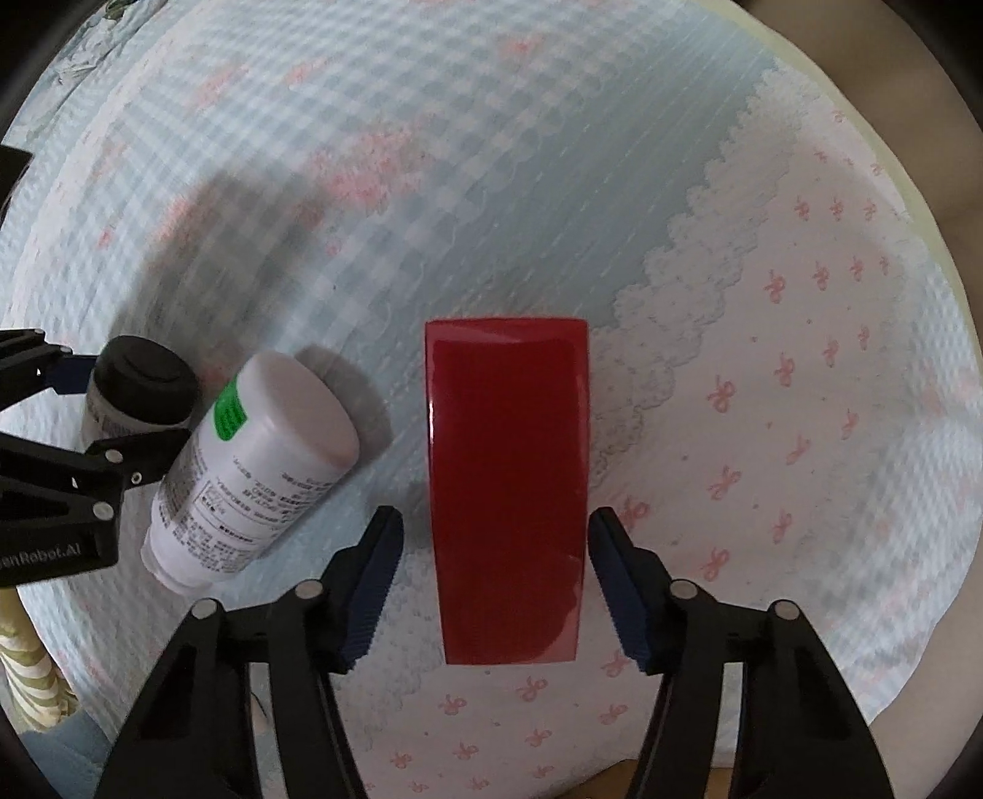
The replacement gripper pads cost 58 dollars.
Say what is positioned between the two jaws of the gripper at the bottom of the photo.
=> A glossy red oblong object
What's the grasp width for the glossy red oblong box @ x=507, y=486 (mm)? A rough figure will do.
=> 40 mm
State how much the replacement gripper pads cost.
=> The replacement gripper pads cost 58 dollars.
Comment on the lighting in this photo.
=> The lighting is fairly dim and soft, with shadows falling on the fabric.
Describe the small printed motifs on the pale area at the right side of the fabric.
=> The pale area is scattered with small pinkish-red bow shapes.
